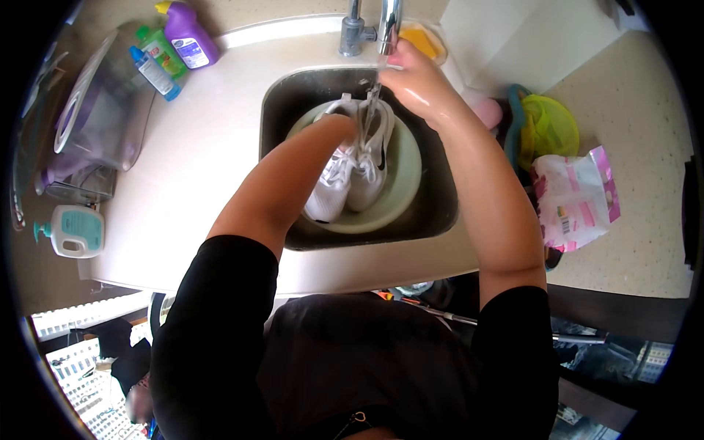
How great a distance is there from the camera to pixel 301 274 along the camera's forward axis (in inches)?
14.32

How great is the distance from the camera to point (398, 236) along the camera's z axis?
552 mm

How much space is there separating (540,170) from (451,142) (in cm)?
28.2

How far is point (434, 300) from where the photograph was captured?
1.006 meters

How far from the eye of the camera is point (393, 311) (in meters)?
0.246

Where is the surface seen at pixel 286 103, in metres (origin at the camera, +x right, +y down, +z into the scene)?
(-0.166, -0.263, 0.485)

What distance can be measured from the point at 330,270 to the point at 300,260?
0.053 m

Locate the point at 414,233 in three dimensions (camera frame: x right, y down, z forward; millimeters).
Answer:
(152, 54, 559)

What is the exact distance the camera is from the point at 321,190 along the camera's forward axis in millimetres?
463

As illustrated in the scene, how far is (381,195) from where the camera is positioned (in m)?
0.567

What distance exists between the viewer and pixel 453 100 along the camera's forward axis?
6.87 inches

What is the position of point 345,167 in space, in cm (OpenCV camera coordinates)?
(-2.1, -9.4, 47.4)

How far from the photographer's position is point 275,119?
47.7 centimetres

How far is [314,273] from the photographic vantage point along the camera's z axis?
368mm
